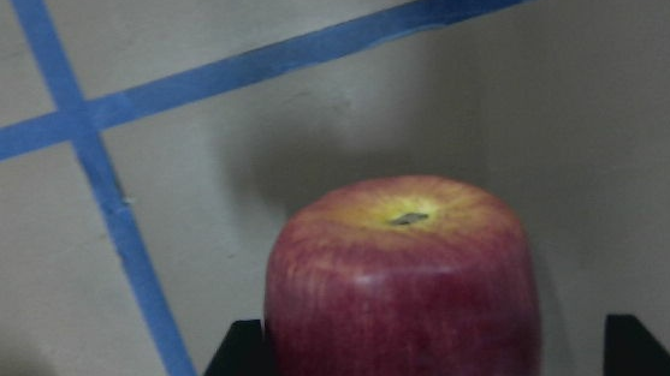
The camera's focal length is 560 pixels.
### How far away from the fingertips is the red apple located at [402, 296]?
1.6 inches.

